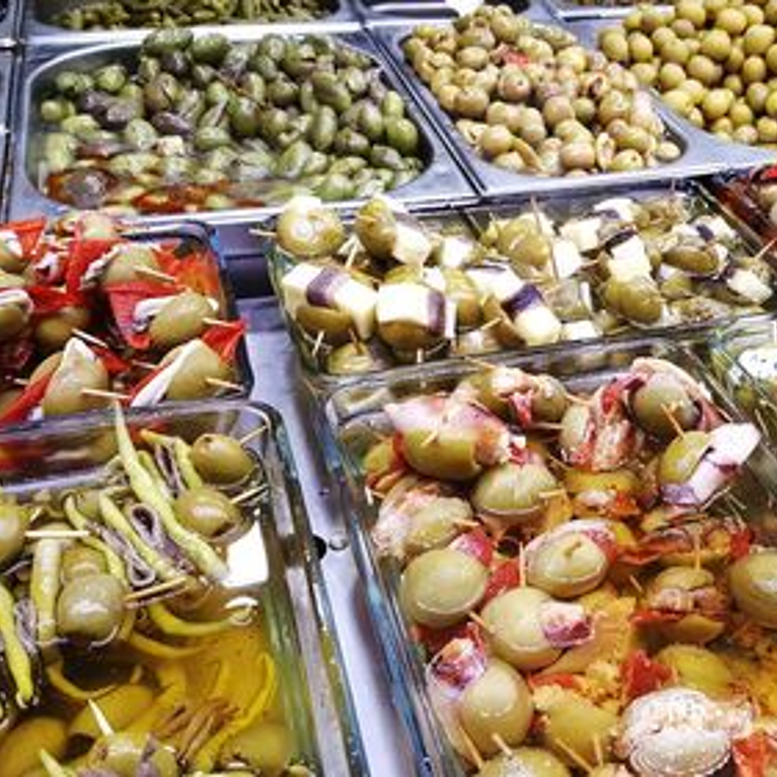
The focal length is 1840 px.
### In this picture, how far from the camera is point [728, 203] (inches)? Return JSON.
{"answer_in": 33.9}

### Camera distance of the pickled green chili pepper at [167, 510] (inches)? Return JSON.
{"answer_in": 22.6}

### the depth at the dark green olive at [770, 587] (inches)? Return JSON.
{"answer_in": 22.7}

